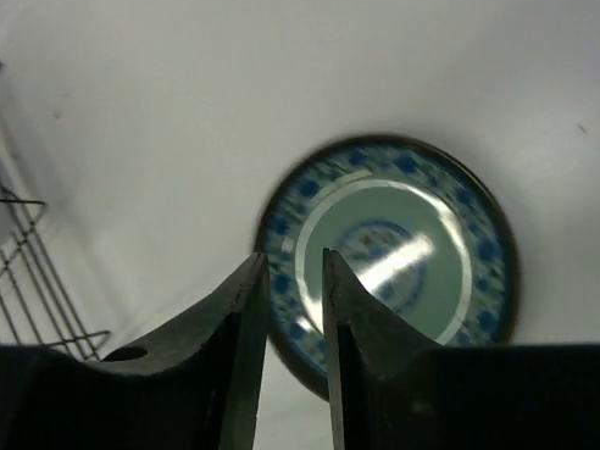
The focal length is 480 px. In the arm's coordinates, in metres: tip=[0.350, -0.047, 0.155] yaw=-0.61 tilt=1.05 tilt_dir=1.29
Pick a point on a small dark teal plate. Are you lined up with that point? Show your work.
Small dark teal plate: pixel (389, 250)
Going straight down, the gripper lands at: (423, 251)
Error right in the picture ~ -0.019 m
Error up in the picture ~ 0.000 m
Picture right, in the arm's axes = (cos(yaw), sin(yaw)) = (cos(-0.61), sin(-0.61)) = (0.820, -0.573)
Picture up, in the arm's axes = (-sin(yaw), cos(yaw)) = (0.573, 0.820)
Move = error right * picture right + error up * picture up = -0.019 * (0.820, -0.573) + 0.000 * (0.573, 0.820) = (-0.016, 0.011) m
Goal = tip + move = (0.350, -0.047) + (-0.016, 0.011) = (0.334, -0.036) m
Length of the move = sqrt((-0.016)**2 + 0.011**2) = 0.019 m
Lined up (within 0.02 m)? 0.019 < 0.02, so yes
